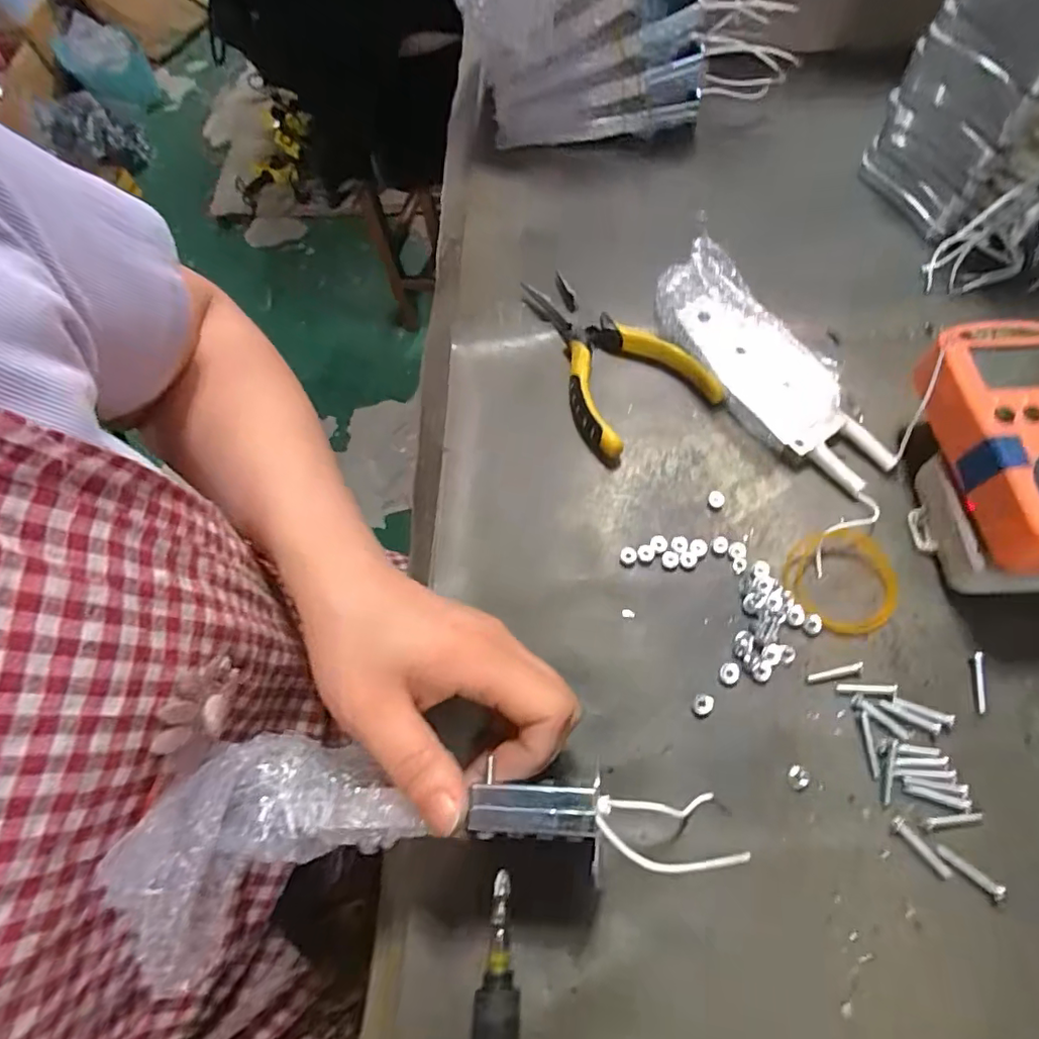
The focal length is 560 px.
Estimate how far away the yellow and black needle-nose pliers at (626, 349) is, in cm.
35.8
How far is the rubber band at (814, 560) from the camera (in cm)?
29.1
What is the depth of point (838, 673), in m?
0.270
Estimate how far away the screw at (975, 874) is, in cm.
23.4
